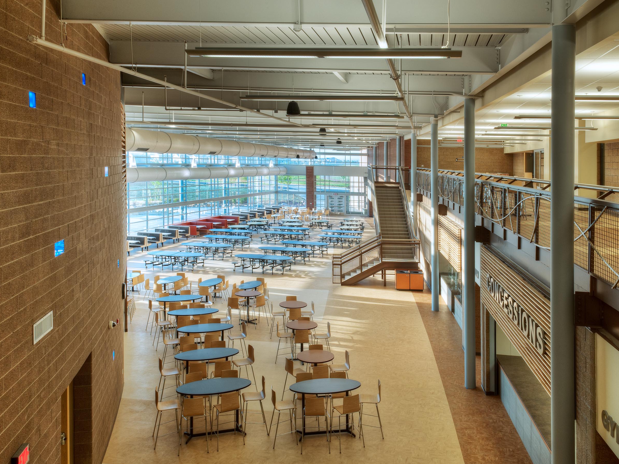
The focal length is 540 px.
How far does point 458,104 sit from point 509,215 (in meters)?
4.90

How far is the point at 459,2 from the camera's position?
5225 millimetres

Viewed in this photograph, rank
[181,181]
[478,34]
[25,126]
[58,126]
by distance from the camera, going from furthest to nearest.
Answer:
[181,181] > [478,34] > [58,126] > [25,126]

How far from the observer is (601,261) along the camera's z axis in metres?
4.66

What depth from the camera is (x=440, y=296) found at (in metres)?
17.0

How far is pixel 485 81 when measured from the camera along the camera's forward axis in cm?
855

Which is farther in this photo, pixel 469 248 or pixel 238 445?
pixel 469 248

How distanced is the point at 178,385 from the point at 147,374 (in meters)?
1.29

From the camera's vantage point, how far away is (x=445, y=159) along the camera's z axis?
25.7m

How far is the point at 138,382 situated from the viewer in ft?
33.6

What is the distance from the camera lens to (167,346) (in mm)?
12329

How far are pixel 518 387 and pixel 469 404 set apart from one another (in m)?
0.93

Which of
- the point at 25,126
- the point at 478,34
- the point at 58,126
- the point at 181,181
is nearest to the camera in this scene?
the point at 25,126

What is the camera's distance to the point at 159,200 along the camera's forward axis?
94.7ft

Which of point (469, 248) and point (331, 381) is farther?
point (469, 248)

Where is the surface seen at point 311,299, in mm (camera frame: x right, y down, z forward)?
(83, 2052, 16406)

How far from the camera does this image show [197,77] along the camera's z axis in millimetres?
10458

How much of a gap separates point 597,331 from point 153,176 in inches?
730

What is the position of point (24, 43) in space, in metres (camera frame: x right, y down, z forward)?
(-2.27, -1.51, 4.47)

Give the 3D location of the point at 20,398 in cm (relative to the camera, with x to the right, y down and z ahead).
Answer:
(-224, 130, 433)

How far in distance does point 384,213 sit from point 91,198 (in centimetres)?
1726

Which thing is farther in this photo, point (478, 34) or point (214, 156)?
point (214, 156)

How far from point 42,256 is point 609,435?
518 centimetres
